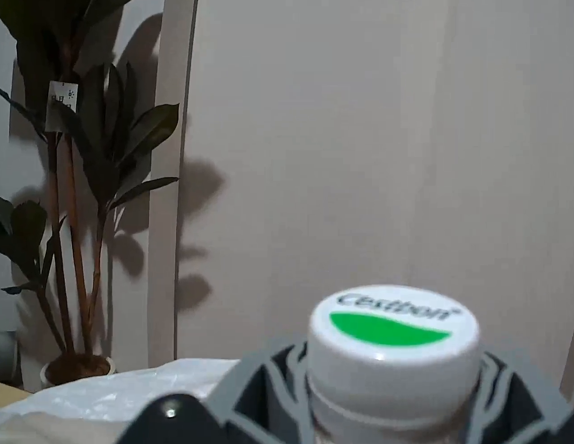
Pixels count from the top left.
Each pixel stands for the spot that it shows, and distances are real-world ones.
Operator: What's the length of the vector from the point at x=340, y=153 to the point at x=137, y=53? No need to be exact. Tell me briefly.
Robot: 65 centimeters
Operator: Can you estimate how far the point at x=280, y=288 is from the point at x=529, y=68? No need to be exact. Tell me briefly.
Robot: Somewhere around 105 centimeters.
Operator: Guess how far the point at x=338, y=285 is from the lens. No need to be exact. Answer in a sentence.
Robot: The camera is 148 centimeters from the point at x=338, y=285.
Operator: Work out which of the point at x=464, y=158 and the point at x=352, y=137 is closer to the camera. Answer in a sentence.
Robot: The point at x=464, y=158 is closer to the camera.
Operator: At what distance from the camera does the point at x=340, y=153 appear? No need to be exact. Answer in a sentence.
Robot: Its depth is about 139 centimeters.
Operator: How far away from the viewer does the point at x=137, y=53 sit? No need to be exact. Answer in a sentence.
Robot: The point at x=137, y=53 sits about 125 centimeters away.
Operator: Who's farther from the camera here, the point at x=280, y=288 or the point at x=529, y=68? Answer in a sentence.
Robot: The point at x=280, y=288 is farther.
